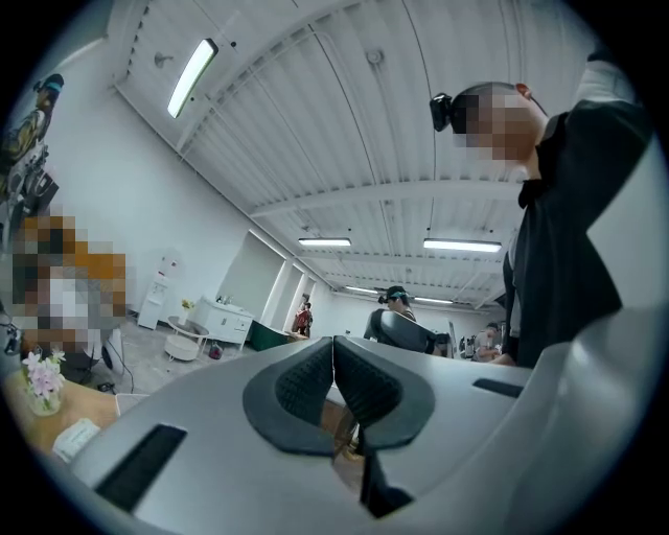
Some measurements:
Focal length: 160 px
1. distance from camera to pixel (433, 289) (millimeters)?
roughly 4461mm
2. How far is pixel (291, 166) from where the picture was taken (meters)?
roughly 2.048m
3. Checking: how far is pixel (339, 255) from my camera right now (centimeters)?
roughly 418.8cm
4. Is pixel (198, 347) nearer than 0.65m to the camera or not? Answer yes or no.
no
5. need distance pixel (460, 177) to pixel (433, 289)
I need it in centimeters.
roughly 393.9cm
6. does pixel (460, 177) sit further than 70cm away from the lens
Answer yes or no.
yes
